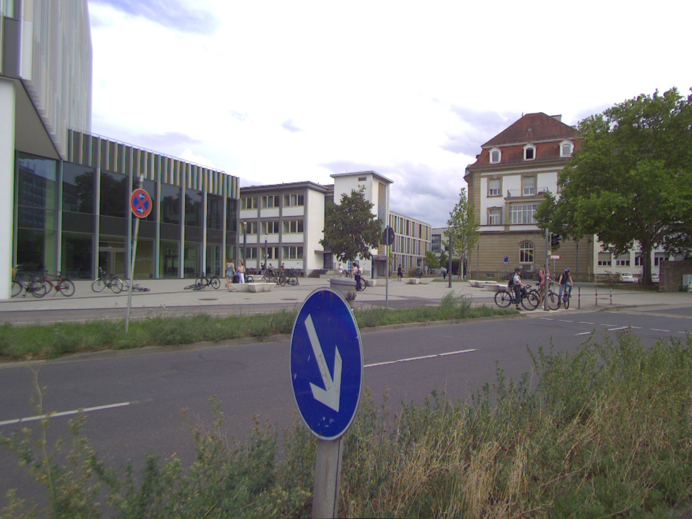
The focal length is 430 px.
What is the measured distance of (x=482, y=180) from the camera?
58.3 metres

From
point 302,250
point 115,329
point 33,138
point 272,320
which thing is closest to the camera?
point 115,329

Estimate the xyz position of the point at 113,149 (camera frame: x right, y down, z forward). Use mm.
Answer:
(-17284, -7867, 32663)

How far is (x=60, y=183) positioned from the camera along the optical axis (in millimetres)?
29793

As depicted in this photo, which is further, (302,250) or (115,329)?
(302,250)

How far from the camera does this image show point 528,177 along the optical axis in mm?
55624

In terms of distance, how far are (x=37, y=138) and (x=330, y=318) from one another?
78.3 ft

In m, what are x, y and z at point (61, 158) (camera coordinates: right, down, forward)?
(-19.23, -6.59, 29.83)

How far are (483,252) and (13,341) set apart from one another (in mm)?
53030

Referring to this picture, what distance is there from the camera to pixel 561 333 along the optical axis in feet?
32.4

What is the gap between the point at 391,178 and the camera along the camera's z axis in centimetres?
5821

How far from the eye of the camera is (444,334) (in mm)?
9663

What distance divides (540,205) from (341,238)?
2501cm

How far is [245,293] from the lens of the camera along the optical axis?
62.2ft

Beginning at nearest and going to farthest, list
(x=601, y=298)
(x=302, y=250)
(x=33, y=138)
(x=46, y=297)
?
1. (x=46, y=297)
2. (x=601, y=298)
3. (x=33, y=138)
4. (x=302, y=250)

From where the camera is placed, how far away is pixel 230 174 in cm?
4373

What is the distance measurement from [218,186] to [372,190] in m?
20.3

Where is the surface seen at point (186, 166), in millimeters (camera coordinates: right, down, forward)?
(-14208, -7936, 38735)

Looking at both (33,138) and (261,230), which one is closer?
(33,138)

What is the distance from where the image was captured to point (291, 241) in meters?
53.6

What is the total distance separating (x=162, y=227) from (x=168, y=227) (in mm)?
512

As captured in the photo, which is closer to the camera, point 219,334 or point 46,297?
point 219,334

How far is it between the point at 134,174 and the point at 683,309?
36087 millimetres
